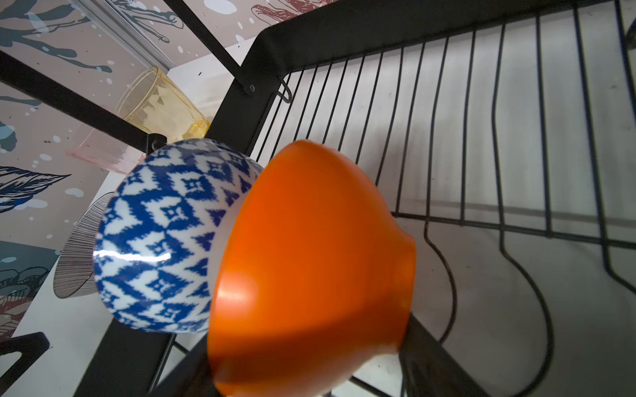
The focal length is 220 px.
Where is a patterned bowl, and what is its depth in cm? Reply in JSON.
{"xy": [173, 208], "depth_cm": 10.1}
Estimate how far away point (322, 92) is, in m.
0.225
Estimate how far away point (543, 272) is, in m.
0.108
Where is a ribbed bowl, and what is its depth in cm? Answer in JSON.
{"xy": [74, 279], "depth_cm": 25.6}
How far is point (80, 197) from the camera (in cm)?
48.8
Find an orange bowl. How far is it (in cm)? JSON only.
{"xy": [314, 288], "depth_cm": 6.5}
